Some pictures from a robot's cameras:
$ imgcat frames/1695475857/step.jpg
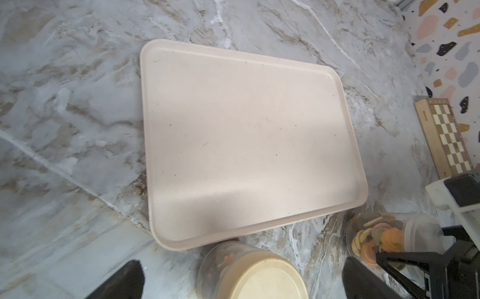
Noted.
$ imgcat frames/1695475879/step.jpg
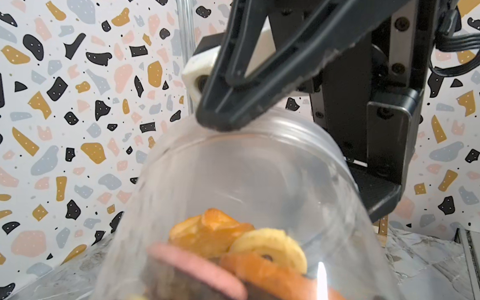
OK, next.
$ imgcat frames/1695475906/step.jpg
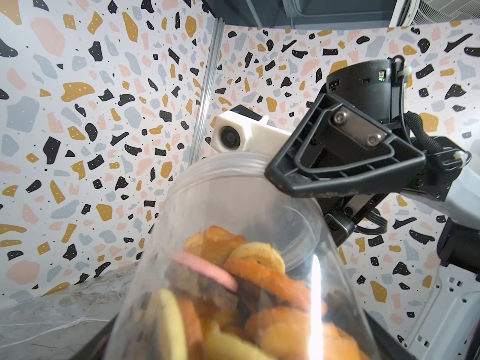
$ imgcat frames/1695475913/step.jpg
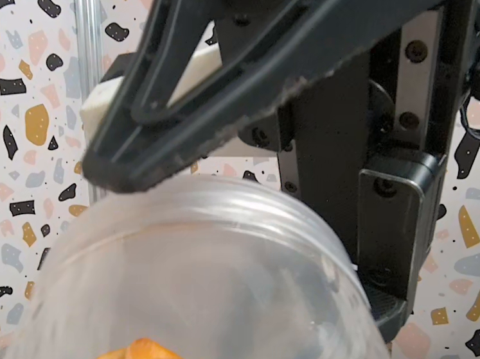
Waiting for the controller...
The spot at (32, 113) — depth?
approx. 718 millimetres
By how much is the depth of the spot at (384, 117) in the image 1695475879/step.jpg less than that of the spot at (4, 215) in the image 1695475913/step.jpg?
537 millimetres
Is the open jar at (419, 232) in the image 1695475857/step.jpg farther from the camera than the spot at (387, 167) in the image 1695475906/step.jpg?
yes
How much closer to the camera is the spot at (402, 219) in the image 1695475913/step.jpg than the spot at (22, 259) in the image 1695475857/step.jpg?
49 millimetres
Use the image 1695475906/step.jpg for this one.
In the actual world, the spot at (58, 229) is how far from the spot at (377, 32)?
approx. 1081 millimetres
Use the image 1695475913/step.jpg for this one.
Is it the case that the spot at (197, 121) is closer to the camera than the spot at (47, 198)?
yes
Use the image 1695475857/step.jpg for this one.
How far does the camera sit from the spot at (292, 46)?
approx. 410 millimetres
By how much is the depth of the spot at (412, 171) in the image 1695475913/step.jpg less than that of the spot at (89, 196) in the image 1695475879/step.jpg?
512 millimetres
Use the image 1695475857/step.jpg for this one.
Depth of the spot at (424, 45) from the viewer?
approx. 634 millimetres
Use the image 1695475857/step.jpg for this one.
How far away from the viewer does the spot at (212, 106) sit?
approx. 304 millimetres
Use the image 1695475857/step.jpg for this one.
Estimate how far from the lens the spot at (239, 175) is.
approx. 294 millimetres
